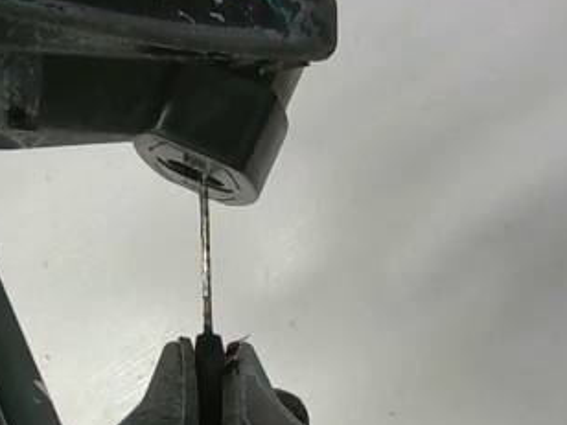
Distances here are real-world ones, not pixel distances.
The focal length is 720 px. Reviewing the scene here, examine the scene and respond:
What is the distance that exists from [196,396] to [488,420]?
0.925 feet

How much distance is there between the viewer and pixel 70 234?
44.6cm

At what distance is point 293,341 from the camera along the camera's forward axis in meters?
0.389

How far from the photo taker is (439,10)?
42.5 cm

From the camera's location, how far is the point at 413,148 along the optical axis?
40.5 cm

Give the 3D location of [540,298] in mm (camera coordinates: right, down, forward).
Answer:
(127, 43, 365)

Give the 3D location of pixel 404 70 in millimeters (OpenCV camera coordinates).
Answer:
(67, -79, 420)

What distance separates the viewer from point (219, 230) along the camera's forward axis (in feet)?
1.378

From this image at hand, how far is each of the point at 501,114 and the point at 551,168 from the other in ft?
0.128

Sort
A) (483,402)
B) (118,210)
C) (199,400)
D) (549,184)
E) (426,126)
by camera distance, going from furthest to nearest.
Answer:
(118,210) → (426,126) → (549,184) → (483,402) → (199,400)

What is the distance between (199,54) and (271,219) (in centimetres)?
28.7

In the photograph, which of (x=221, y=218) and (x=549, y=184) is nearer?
(x=549, y=184)

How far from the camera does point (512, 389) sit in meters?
0.355

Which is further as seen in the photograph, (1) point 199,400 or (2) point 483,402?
(2) point 483,402

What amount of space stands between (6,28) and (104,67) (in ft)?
0.220

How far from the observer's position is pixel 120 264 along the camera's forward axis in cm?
43.1

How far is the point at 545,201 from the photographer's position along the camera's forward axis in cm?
37.8

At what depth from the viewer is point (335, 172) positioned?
41.2 centimetres

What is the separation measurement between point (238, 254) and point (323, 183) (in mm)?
63

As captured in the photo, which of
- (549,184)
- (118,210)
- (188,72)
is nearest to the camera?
(188,72)

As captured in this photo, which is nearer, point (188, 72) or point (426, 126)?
point (188, 72)

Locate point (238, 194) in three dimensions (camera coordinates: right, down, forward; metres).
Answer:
(-0.010, -0.004, 0.155)

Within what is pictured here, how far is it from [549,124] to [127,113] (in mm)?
275
